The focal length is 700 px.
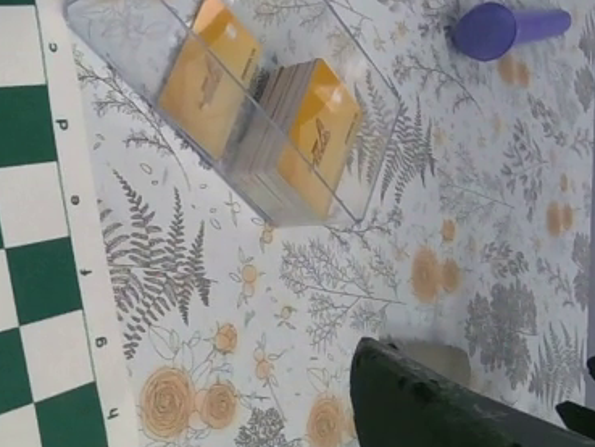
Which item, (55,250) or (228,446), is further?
(228,446)

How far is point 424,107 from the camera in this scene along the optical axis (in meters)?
0.617

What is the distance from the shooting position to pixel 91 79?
0.347 m

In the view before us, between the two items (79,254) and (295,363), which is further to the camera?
(295,363)

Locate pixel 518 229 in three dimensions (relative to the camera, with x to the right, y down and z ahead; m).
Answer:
(0.211, 0.008, 0.748)

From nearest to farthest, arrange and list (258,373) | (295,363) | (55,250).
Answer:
(55,250) → (258,373) → (295,363)

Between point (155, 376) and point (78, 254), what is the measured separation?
8.3 cm

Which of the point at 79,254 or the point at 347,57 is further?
the point at 347,57

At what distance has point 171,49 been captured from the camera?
1.090 feet

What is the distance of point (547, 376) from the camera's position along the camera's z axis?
0.783 meters

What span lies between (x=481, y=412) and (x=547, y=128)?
0.771 meters

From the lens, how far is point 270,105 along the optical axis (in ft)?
1.418

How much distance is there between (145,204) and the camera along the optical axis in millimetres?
371

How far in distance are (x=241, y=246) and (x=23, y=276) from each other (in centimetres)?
15.3

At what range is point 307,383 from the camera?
0.470 m

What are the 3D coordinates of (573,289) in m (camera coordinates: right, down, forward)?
(0.300, 0.076, 0.855)

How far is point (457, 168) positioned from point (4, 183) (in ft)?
1.459

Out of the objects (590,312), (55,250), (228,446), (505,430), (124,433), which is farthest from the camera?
(590,312)

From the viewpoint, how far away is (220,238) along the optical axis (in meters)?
0.414

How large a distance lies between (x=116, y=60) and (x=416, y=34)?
0.330 metres

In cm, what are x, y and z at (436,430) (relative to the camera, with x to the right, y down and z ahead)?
(2.0, 3.0, 10.6)

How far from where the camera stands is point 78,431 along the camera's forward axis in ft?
1.061

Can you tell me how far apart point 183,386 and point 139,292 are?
0.061 m
